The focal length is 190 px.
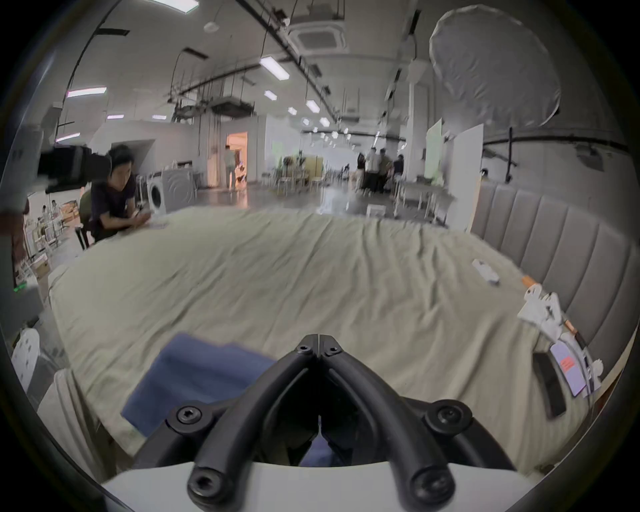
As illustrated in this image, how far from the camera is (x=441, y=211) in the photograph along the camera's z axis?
3197mm

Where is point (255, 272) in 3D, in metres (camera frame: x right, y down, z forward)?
(-0.150, 0.038, 0.421)

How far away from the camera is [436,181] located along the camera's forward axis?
305.9cm

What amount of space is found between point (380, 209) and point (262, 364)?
335.2 cm

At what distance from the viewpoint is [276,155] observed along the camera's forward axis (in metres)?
6.685

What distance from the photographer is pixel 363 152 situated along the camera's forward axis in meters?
6.569

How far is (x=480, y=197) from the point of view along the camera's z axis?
0.809 metres

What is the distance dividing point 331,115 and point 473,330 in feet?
27.514

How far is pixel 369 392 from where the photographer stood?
0.058m

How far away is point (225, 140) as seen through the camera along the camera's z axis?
6.178 metres

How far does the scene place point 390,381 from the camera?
199 mm

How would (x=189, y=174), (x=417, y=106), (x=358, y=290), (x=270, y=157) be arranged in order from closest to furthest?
(x=358, y=290), (x=189, y=174), (x=417, y=106), (x=270, y=157)

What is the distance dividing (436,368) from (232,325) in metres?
0.319

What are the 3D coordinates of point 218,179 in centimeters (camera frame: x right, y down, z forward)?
(-420.1, -316.3, 671.3)

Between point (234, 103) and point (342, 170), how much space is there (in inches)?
189.72

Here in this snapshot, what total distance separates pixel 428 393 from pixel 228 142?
8683 millimetres

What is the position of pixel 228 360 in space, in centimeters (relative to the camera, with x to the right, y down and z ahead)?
(-12.2, 13.9, 20.8)

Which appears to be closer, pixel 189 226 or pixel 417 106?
pixel 189 226

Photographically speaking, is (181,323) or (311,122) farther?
(311,122)

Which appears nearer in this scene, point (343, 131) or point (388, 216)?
point (388, 216)

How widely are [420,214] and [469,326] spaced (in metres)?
4.236

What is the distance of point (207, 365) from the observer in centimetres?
19.3

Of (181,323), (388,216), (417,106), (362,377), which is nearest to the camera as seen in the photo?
(362,377)
